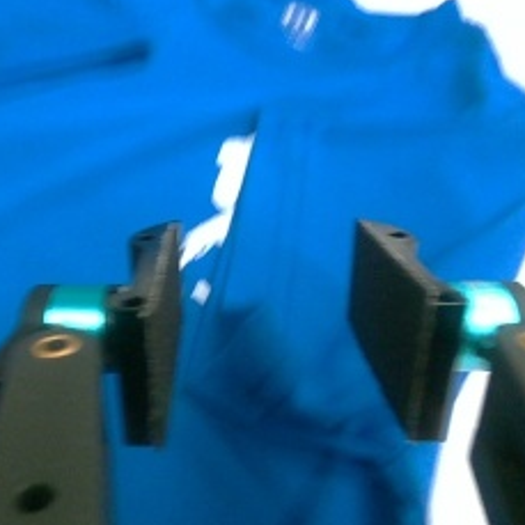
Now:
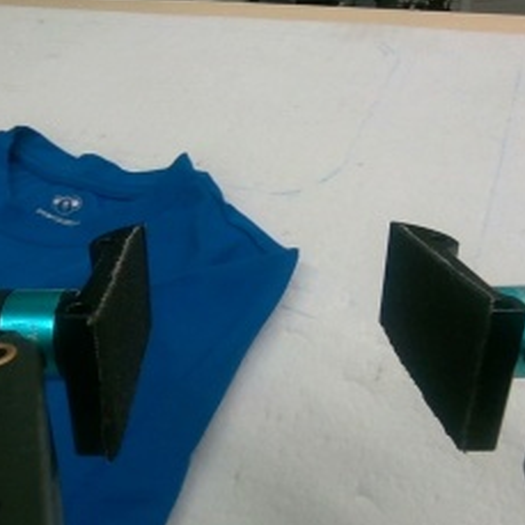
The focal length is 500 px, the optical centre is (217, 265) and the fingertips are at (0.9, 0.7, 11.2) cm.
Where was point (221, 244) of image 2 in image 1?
[490, 105]
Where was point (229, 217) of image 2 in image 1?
[504, 77]
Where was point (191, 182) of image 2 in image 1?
[459, 30]
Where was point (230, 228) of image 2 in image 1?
[505, 88]
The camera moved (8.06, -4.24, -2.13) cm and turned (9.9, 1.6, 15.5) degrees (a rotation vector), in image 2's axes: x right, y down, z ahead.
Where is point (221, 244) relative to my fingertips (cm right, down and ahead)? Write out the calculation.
Match in image 1: (490, 105)
Lens distortion: small
Without the rotation = (490, 105) rotated by (-9.9, -1.6, -15.5) degrees = (422, 136)
Disparity in x = 422 - 221 = 201 px
Pixels from centre = 422 - 217 = 205 px
Depth = (focal length * move right - pixels from centre * move ahead) / disparity = (500 * 8.06 - 205 * (-2.13)) / 201 = (4030 - (-436.65)) / 201 = 4466.65 / 201 = 22.2 cm
Right of the camera = (x - centre x) * depth / focal length = (221 - 217) * 22.2 / 500 = 0.2 cm
Down from the camera = (y - centre y) * depth / focal length = (244 - 265) * 22.2 / 500 = -0.9 cm
From the fingertips = (right, down, depth) - fingertips = (0.2, -0.9, 22.2) - (0.9, 0.7, 11.2) = (-0.7, -1.6, 11.0) cm
Between the fingers? no
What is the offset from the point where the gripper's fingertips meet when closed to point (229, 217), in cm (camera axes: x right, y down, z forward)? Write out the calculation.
Match in image 1: (504, 77)
Lens distortion: small
Without the rotation = (504, 77) rotated by (-9.9, -1.6, -15.5) degrees = (425, 110)
Disparity in x = 425 - 229 = 196 px
Pixels from centre = 425 - 217 = 208 px
Depth = (focal length * move right - pixels from centre * move ahead) / disparity = (500 * 8.06 - 208 * (-2.13)) / 196 = (4030 - (-443.04)) / 196 = 4473.04 / 196 = 22.8 cm
Right of the camera = (x - centre x) * depth / focal length = (229 - 217) * 22.8 / 500 = 0.5 cm
Down from the camera = (y - centre y) * depth / focal length = (217 - 265) * 22.8 / 500 = -2.2 cm
From the fingertips = (right, down, depth) - fingertips = (0.5, -2.2, 22.8) - (0.9, 0.7, 11.2) = (-0.4, -2.9, 11.6) cm
Between the fingers? no
